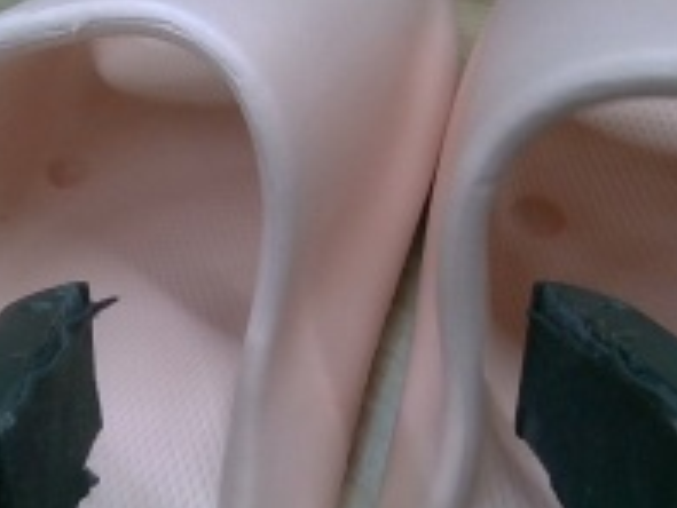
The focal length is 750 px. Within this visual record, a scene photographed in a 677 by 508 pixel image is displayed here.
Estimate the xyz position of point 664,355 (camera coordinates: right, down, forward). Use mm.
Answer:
(34, 11, 81)

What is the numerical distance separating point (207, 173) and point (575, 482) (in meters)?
0.13

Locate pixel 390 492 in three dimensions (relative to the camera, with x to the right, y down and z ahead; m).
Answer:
(0.009, 0.045, 0.139)

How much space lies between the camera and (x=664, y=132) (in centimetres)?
17.7

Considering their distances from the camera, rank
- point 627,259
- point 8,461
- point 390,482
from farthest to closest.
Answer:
point 627,259 → point 390,482 → point 8,461

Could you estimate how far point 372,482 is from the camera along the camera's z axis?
14.4 cm

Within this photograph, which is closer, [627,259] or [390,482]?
[390,482]

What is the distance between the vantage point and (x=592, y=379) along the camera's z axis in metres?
0.08

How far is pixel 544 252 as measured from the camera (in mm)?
171

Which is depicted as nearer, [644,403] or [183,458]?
[644,403]

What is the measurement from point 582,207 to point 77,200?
0.395 feet

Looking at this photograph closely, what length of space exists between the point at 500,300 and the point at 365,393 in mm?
35

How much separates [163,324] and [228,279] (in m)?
0.02

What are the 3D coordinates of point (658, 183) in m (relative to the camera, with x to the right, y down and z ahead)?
(0.070, -0.015, 0.175)

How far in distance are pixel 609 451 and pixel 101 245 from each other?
134 mm

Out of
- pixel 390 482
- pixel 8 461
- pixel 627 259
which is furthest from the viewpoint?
pixel 627 259

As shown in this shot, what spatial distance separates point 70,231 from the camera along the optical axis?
0.593 feet

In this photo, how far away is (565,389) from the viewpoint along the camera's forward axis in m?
0.09

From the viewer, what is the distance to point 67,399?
8.0 cm

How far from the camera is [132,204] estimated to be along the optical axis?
0.610ft

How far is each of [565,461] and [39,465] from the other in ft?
0.20

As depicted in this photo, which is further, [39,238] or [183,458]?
[39,238]

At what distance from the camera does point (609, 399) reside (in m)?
0.08
